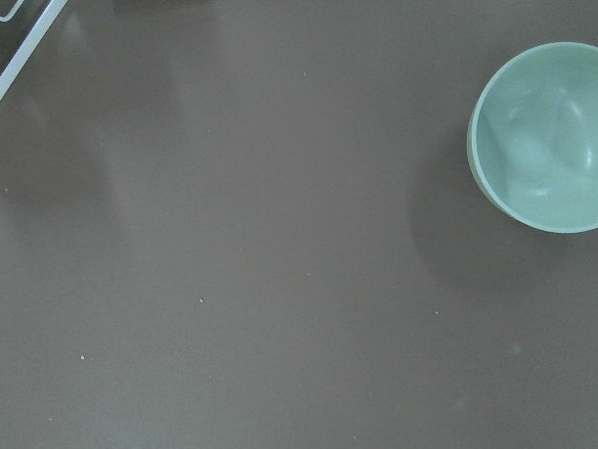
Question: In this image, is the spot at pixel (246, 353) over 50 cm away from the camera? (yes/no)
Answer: no

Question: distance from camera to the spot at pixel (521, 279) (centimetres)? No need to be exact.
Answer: 37 cm

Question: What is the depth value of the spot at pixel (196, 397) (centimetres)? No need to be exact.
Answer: 37 cm

